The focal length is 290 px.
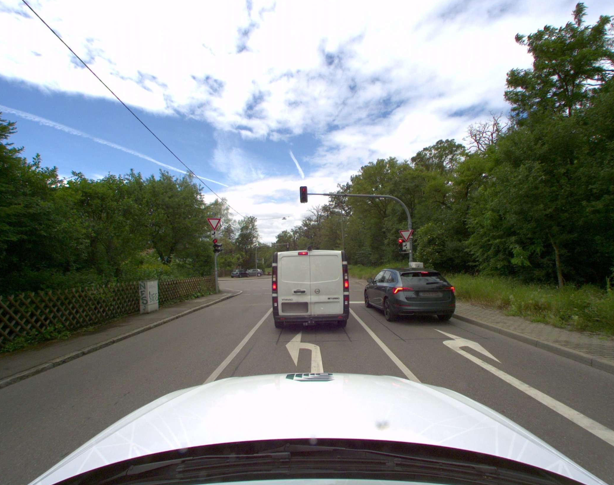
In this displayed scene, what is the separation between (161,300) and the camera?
1118cm

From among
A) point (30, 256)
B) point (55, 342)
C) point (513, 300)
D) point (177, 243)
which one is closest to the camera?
point (55, 342)

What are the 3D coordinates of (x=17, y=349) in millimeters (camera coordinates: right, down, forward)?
(-5702, 2078, 5456)

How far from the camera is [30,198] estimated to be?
567cm

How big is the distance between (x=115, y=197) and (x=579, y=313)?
1289 centimetres

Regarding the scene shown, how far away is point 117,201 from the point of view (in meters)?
9.93

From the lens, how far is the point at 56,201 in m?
7.27

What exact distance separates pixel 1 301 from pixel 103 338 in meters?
1.87

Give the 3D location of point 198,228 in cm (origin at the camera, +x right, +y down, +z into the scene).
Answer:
(-681, -83, 1811)

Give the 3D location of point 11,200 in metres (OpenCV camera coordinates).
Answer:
(-5.51, -0.76, 5.37)

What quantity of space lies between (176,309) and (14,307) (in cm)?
485

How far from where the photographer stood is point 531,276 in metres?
12.9

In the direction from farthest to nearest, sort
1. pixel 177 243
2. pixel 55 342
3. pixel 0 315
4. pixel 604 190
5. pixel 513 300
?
pixel 177 243, pixel 604 190, pixel 513 300, pixel 55 342, pixel 0 315

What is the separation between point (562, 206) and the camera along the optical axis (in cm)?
1185

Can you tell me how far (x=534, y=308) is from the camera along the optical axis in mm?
7158

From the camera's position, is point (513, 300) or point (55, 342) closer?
point (55, 342)

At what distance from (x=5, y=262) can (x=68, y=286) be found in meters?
1.56

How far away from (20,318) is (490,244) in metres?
20.6

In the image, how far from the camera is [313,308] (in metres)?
6.55

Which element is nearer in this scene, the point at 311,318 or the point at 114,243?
the point at 311,318

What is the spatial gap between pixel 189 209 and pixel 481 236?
1764 centimetres

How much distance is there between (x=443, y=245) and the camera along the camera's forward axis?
69.0 feet

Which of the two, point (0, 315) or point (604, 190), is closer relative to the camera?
point (0, 315)
